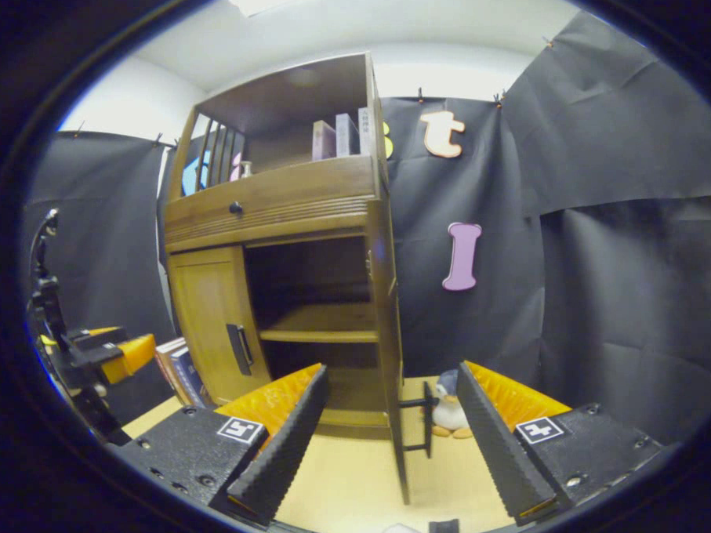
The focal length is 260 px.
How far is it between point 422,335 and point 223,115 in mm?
1261

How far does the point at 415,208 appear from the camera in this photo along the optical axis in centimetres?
92.1

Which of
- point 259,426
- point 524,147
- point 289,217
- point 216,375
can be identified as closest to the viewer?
point 259,426

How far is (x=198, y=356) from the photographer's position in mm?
550

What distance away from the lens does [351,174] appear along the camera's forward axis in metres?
0.418

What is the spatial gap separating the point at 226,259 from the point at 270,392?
1.502 ft

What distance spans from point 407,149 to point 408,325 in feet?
2.701

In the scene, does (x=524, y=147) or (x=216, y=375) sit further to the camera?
(x=524, y=147)

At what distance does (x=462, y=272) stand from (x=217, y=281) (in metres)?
0.844

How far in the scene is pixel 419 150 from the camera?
912 millimetres

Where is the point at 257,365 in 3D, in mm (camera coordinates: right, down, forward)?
(-237, 257, 510)

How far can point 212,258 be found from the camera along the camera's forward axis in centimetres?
50.1

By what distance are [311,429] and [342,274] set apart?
0.727 metres

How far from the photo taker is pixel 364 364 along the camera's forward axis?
0.830 metres

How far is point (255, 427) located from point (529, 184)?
1.097m

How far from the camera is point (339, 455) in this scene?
0.447 m

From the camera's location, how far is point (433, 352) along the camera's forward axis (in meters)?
0.953

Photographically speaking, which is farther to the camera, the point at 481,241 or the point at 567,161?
the point at 481,241

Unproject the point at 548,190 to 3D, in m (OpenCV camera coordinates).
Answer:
(0.656, -0.313, 0.637)

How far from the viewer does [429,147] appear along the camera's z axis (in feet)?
2.970

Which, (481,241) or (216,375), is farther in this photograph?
(481,241)

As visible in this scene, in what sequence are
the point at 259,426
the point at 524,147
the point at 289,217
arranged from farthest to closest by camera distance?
the point at 524,147, the point at 289,217, the point at 259,426

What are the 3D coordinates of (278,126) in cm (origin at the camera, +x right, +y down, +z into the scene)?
(-33.6, -63.9, 83.6)
